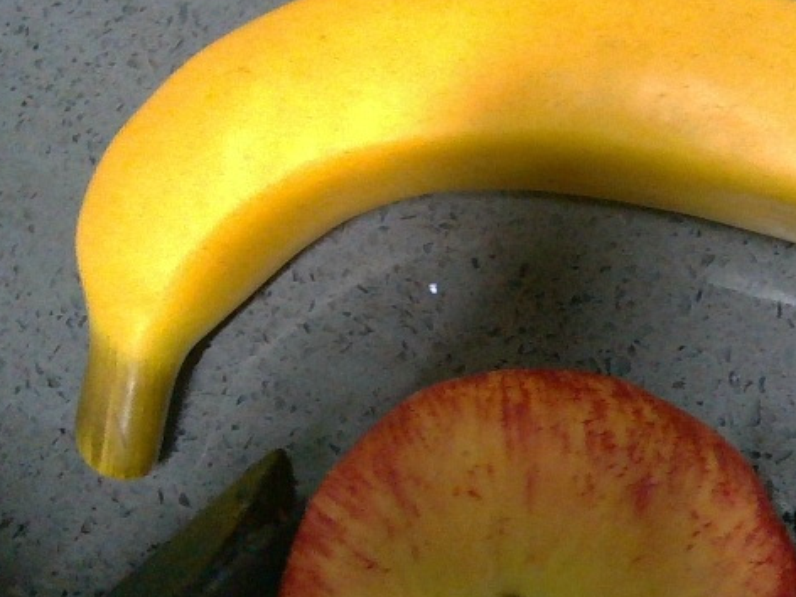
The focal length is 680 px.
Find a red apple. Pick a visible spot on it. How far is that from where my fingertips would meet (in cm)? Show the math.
Where the fingertips would meet: pixel (533, 460), depth: about 10.2 cm
Red apple: pixel (543, 577), depth: about 6.9 cm
Forward = object depth - fingertip depth = 6.9 - 10.2 = -3.3 cm
Right of the fingertips: about -0.2 cm
Down from the fingertips: about 0.5 cm
Distance = sqrt(forward^2 + right^2 + down^2) = sqrt((-3.3)^2 + (-0.2)^2 + 0.5^2) = 3.3 cm
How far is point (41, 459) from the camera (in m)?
0.147
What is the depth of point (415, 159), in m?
0.119
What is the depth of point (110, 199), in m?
0.124
